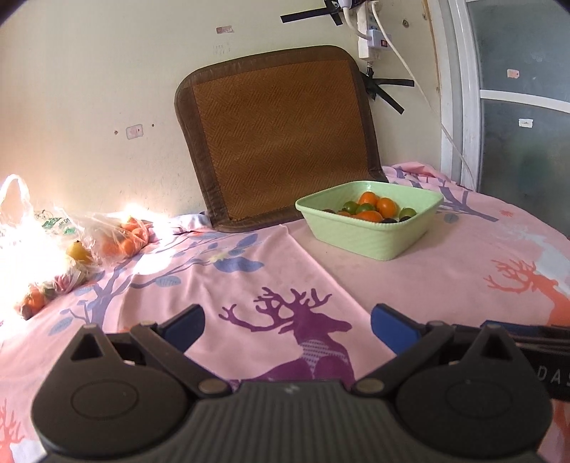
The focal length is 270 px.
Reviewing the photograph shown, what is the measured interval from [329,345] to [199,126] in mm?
428

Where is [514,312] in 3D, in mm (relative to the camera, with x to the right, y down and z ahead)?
(224, 67, 189)

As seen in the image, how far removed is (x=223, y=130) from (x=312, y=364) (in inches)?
16.86

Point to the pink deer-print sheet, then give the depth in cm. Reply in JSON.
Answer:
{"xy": [445, 285], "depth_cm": 24.4}

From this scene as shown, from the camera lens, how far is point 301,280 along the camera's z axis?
0.943ft

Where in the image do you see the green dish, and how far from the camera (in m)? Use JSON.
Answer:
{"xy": [370, 238], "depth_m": 0.287}

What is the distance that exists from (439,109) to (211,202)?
2.125 feet

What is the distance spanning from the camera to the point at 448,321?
0.201m

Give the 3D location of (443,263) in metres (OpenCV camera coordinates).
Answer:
(0.181, 0.022, 0.278)

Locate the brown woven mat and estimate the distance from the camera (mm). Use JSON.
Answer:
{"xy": [274, 135], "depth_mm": 481}

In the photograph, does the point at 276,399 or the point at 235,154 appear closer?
the point at 276,399

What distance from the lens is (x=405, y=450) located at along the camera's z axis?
3.6cm

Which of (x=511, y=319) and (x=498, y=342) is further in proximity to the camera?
(x=511, y=319)

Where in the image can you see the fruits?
(374, 208)

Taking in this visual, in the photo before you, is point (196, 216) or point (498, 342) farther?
point (196, 216)

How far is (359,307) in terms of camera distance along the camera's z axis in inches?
9.15

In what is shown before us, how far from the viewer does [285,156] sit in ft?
1.646

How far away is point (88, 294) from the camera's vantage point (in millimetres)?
299

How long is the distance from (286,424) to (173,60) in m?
0.548

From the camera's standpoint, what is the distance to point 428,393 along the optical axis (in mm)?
51

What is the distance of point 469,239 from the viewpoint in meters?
0.316
